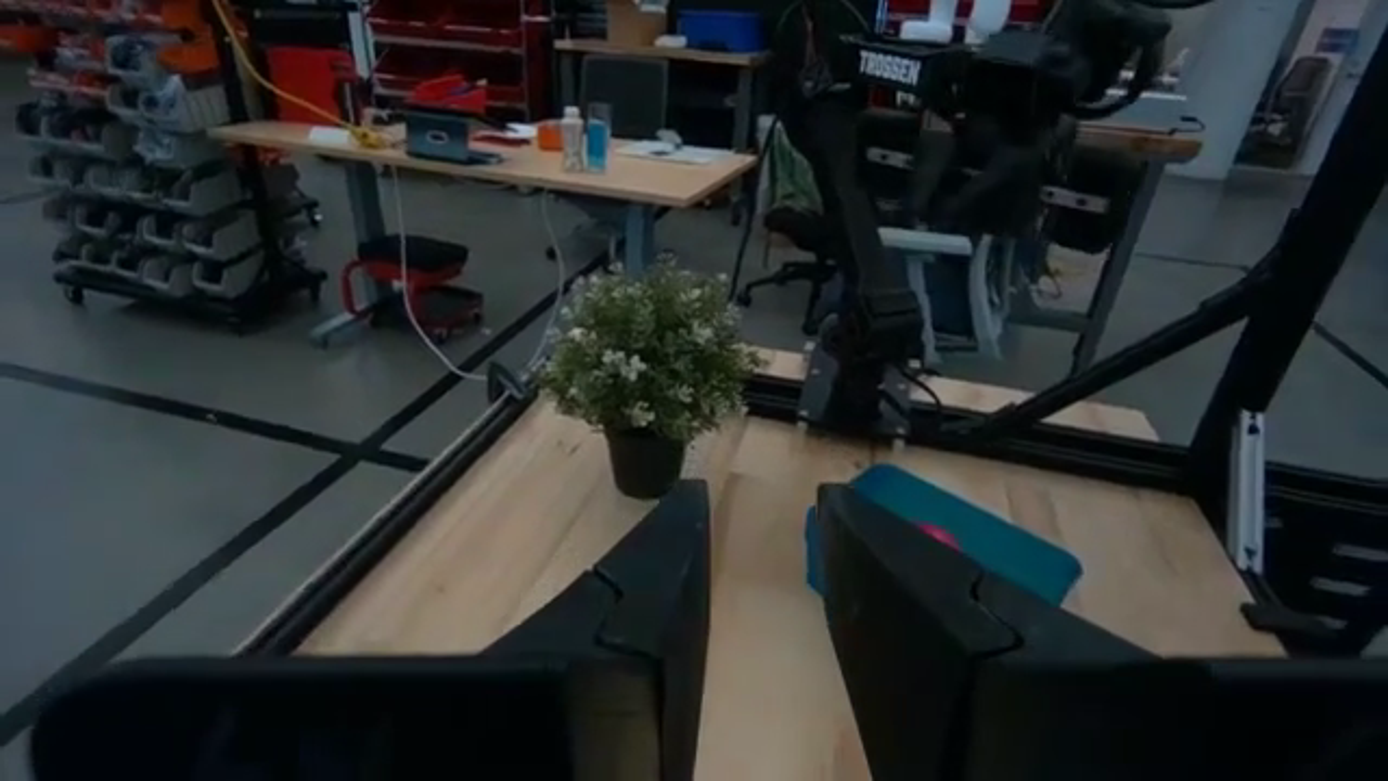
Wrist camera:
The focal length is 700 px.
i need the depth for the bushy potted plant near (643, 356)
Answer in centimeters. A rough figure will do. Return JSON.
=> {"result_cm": 57}
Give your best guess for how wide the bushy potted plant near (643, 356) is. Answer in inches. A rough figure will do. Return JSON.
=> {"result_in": 6}
